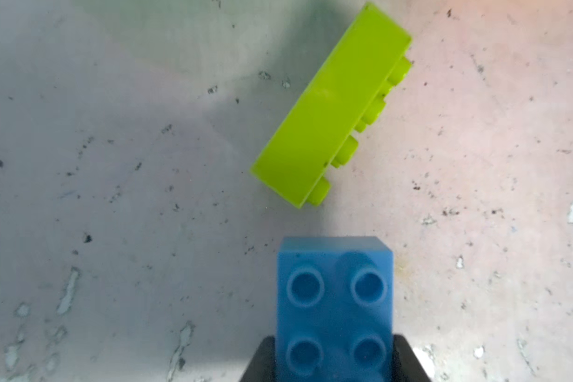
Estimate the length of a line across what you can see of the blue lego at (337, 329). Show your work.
Physical size ≈ 2.9 cm
Edges: (277, 329), (392, 330)
Size in pixels = √((392 − 277)² + (330 − 329)²) = 115 px
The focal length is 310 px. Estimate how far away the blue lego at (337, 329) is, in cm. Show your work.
Distance from the camera = focal length × physical size / size in pixels = 310 × 2.9 / 115 = 7.8 cm
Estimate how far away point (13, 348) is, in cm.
11.4
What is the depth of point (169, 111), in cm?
12.4
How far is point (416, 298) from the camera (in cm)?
13.1
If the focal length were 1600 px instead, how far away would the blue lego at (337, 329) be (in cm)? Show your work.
Distance from the camera = focal length × physical size / size in pixels = 1600 × 2.9 / 115 = 40.3 cm
